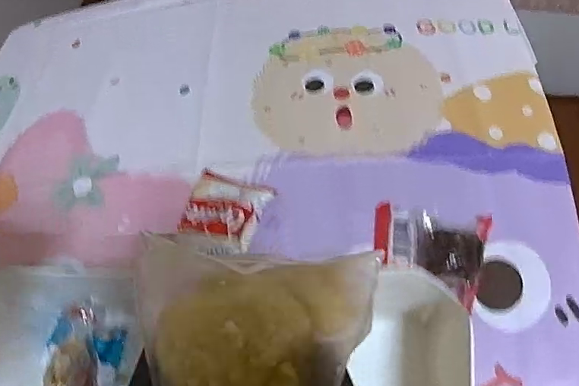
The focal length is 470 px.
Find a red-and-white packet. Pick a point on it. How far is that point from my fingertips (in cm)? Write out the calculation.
Where the fingertips would meet: pixel (242, 361), depth ≈ 12.9 cm
Red-and-white packet: pixel (227, 208), depth ≈ 35.5 cm
Forward = object depth - fingertip depth = 35.5 - 12.9 = 22.6 cm
Right of the fingertips ≈ -1.0 cm
Down from the fingertips ≈ -5.5 cm
Distance = √(forward² + right² + down²) = √(22.6² + (-1.0)² + (-5.5)²) = 23.3 cm
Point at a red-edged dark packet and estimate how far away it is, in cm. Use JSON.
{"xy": [436, 242], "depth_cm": 31.4}
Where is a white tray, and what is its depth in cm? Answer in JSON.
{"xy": [436, 318], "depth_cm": 26.2}
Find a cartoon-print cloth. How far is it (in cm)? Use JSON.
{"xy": [345, 90], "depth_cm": 39.3}
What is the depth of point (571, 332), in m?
0.263
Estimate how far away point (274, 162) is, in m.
0.380
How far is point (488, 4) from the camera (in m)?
0.397
